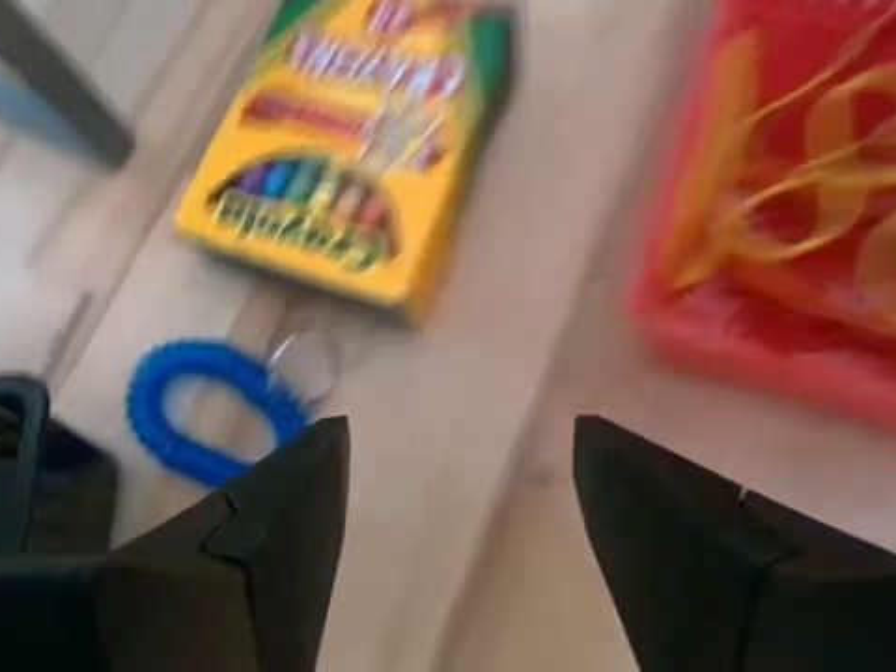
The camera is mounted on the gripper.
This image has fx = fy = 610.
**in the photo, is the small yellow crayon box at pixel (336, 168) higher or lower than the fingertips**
higher

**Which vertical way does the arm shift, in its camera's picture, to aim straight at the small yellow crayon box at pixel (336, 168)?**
up

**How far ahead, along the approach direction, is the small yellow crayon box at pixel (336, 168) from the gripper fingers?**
about 7.7cm

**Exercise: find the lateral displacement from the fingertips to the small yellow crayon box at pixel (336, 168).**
left: 3.1cm

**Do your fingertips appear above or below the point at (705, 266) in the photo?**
below

